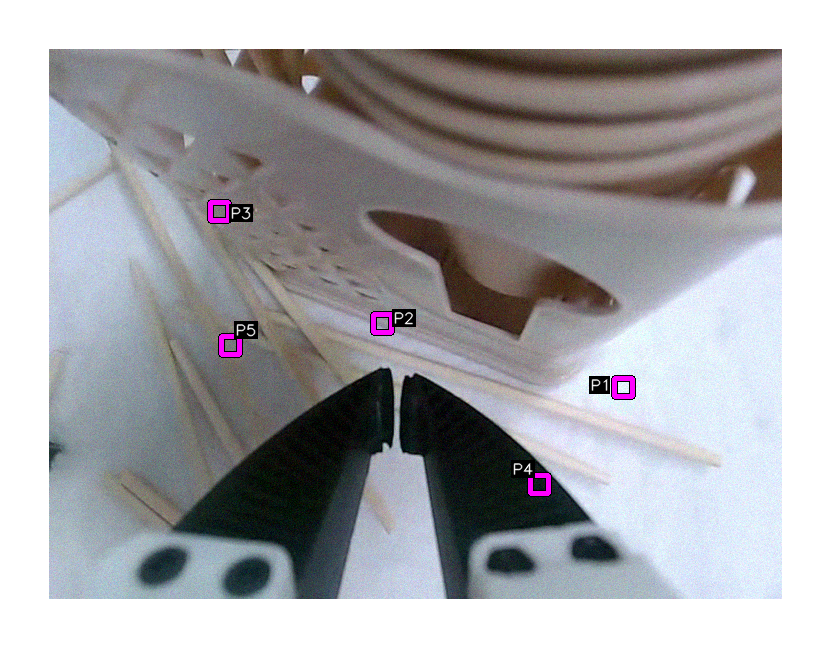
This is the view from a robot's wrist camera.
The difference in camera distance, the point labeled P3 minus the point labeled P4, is 0.048 m.
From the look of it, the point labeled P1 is 0.210 m from the camera.
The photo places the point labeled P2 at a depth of 0.226 m.
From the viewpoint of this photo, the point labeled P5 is 0.235 m away.
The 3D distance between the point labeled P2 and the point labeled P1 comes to 0.104 m.
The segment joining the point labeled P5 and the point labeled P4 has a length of 0.178 m.
